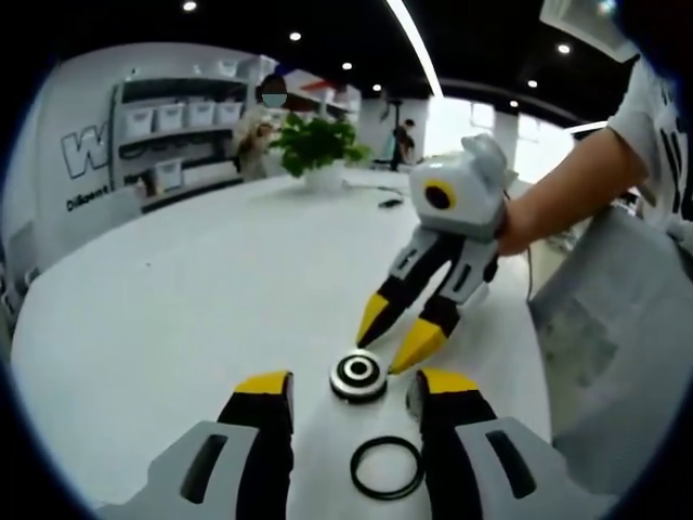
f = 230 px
The distance from the camera to point x=171, y=362 comes out to 0.151 m.
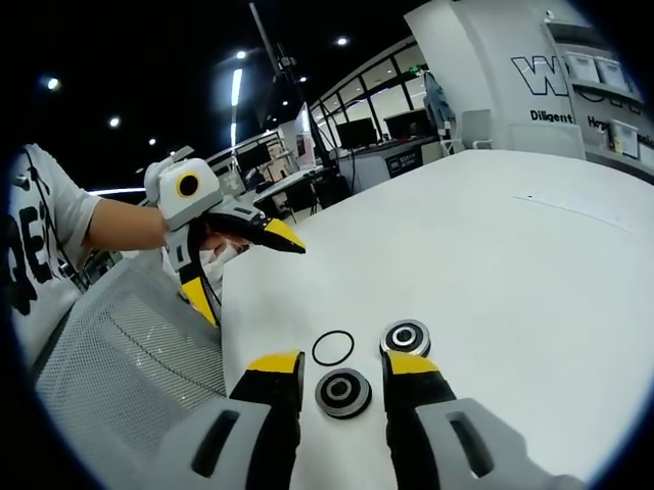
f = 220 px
The distance from the camera to point x=229, y=161 comes out to 4.611 m.
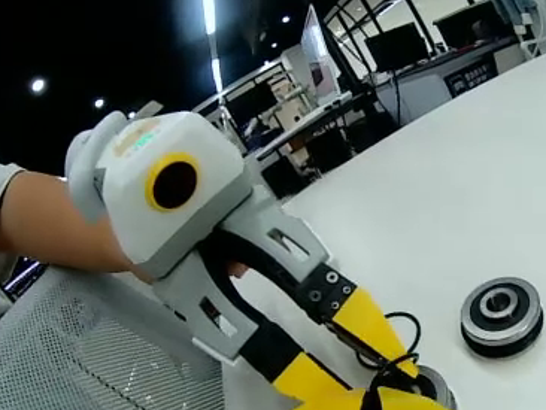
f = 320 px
The distance from the camera to point x=467, y=20 comes out to 2.303 m.
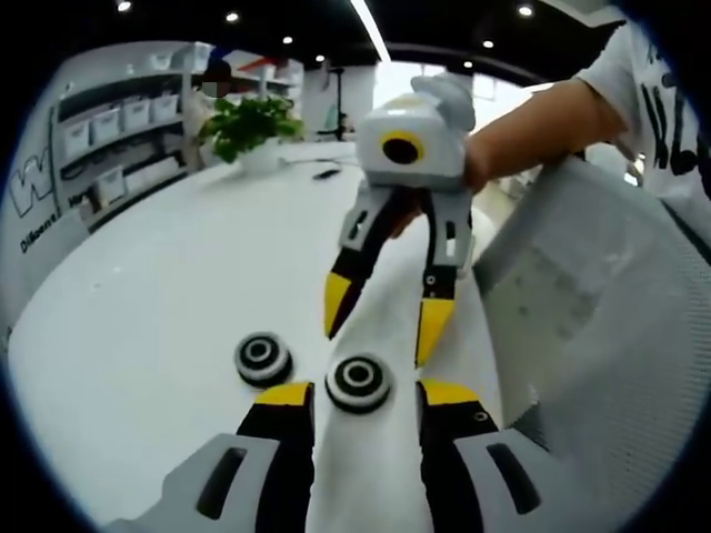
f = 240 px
The distance from the camera to point x=348, y=88 comes out to 3.963 m.
